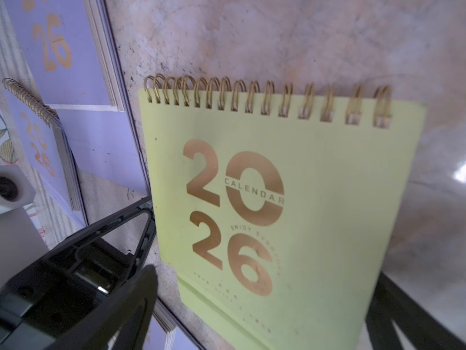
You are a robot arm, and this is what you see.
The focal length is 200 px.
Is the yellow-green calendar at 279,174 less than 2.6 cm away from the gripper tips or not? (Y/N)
N

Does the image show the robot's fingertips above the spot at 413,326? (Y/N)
Y

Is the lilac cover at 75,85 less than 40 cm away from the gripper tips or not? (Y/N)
Y

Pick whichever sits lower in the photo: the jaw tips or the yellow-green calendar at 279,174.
the jaw tips

